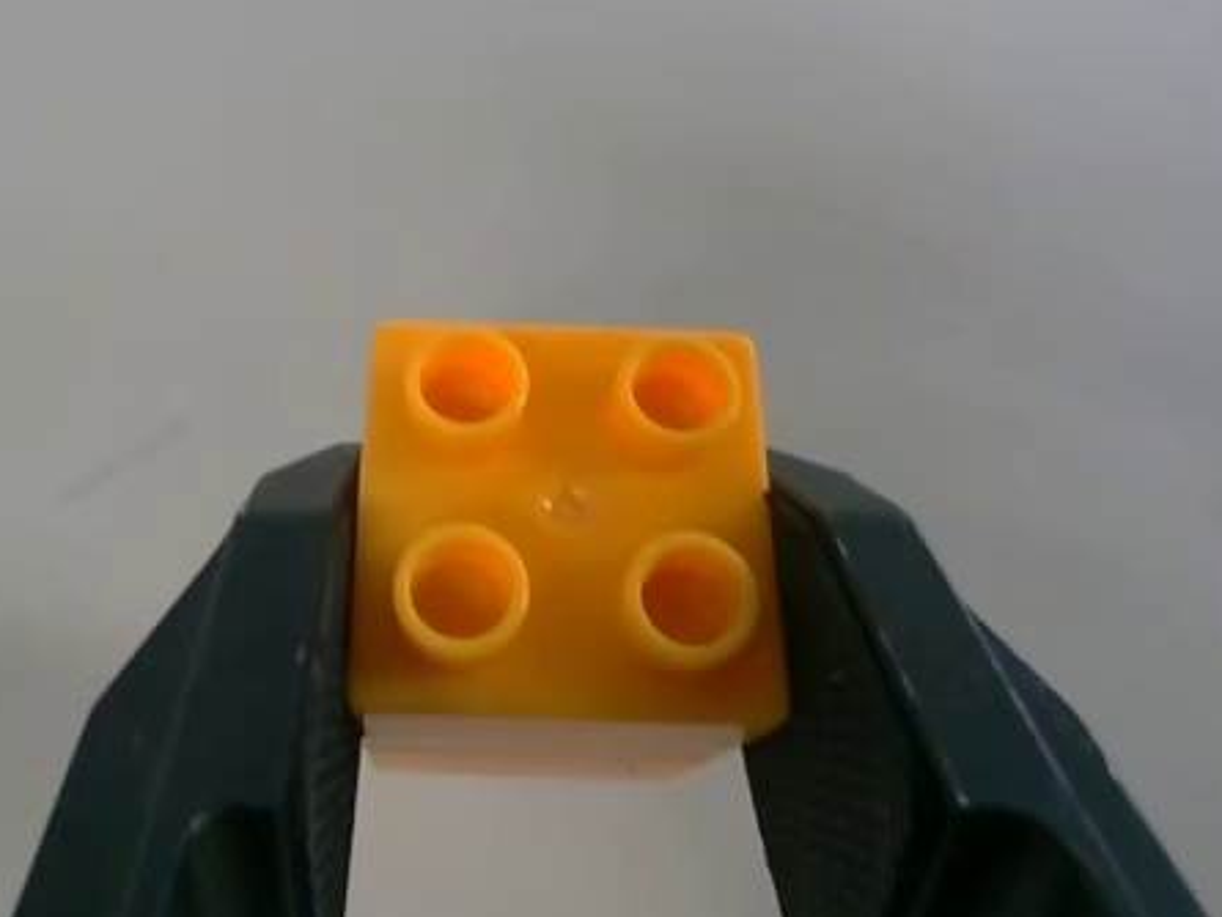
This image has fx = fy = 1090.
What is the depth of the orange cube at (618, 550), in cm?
8.4
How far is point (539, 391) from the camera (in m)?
0.089
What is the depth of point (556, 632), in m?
0.081
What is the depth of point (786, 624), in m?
0.081
